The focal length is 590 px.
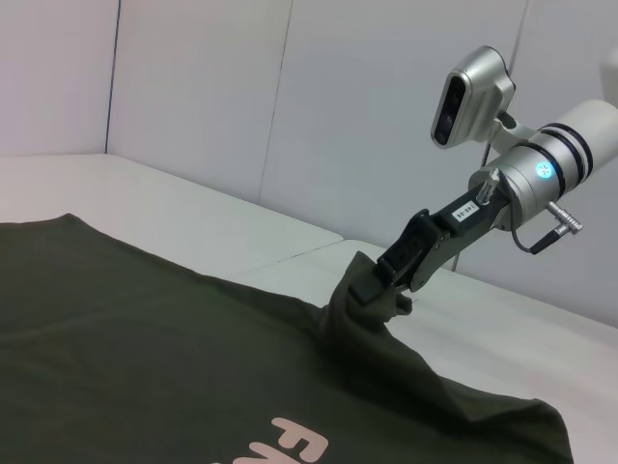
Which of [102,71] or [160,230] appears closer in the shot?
[160,230]

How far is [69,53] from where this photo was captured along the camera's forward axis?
1.07 meters

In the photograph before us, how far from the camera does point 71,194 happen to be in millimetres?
901

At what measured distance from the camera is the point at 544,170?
20.81 inches

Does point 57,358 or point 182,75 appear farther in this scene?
point 182,75

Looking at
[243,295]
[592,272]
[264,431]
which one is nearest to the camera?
[264,431]

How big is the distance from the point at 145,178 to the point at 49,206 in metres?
0.27

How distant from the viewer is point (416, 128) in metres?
0.91

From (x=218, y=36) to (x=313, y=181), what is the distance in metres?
0.31

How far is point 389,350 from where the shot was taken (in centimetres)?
51.2

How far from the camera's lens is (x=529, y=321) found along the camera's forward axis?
30.10 inches

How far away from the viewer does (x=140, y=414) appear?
42.3cm

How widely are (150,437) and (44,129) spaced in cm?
83.7

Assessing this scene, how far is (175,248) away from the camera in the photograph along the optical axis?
77.1cm

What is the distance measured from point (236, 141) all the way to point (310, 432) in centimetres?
72.4

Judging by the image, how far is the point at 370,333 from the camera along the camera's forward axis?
1.710ft

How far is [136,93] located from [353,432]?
90.5cm

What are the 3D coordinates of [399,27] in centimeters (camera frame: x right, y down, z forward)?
(14.6, -31.6, 89.6)

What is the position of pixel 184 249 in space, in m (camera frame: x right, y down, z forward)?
(-0.155, 0.018, 0.775)

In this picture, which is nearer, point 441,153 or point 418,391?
point 418,391

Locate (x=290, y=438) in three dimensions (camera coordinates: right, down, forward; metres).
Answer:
(-0.009, 0.147, 0.430)

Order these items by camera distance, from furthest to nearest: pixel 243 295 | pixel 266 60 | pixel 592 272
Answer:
pixel 266 60
pixel 592 272
pixel 243 295

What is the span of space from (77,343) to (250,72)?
0.67 metres
